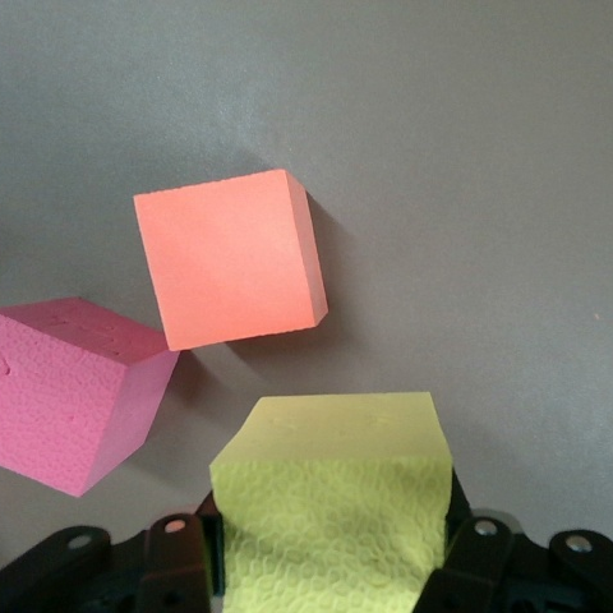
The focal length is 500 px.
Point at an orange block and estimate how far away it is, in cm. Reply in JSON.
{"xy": [229, 258], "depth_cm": 19.1}
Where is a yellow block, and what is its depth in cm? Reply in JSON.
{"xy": [333, 505], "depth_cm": 12.4}
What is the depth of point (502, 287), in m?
0.25
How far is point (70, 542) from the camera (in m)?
0.10
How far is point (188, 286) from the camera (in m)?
0.19
